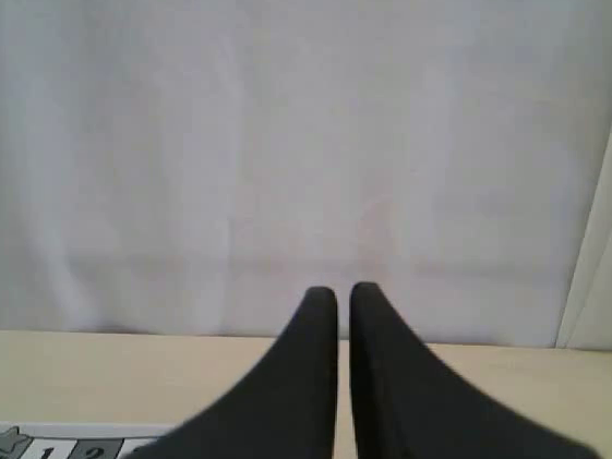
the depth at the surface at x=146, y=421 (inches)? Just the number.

23.9

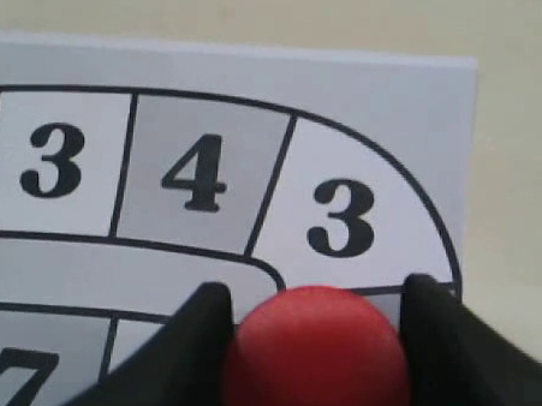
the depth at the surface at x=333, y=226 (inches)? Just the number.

6.6

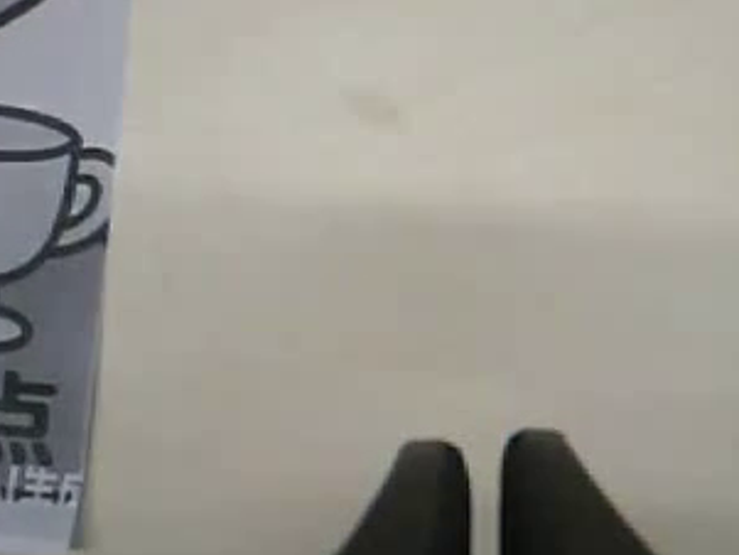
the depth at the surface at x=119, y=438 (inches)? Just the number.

8.6

